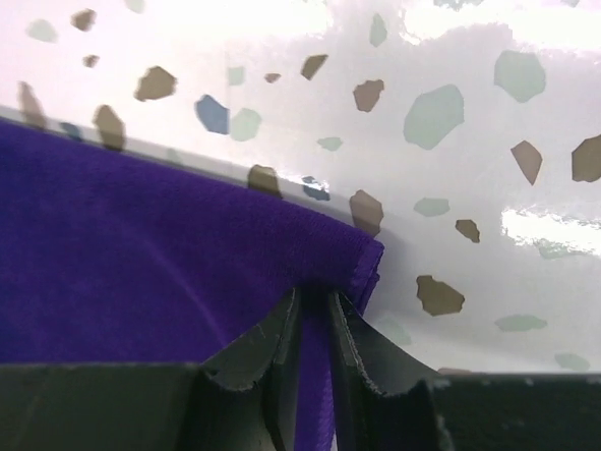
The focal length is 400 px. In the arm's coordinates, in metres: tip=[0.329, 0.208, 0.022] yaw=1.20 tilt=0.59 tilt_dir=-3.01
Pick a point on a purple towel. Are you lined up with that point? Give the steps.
Purple towel: pixel (122, 259)
Where the gripper would land: (313, 298)
Error right in the picture: about -0.089 m
Error up in the picture: about 0.004 m
Picture right, in the arm's axes = (cos(yaw), sin(yaw)) = (cos(1.20), sin(1.20)) = (0.362, 0.932)
Picture up, in the arm's axes = (-sin(yaw), cos(yaw)) = (-0.932, 0.362)
Move = error right * picture right + error up * picture up = -0.089 * (0.362, 0.932) + 0.004 * (-0.932, 0.362) = (-0.036, -0.081) m
Target = tip + move = (0.329, 0.208) + (-0.036, -0.081) = (0.293, 0.127) m
Distance to move = sqrt((-0.036)^2 + (-0.081)^2) = 0.089 m
Lined up (within 0.02 m)? 0.089 >= 0.02, so no
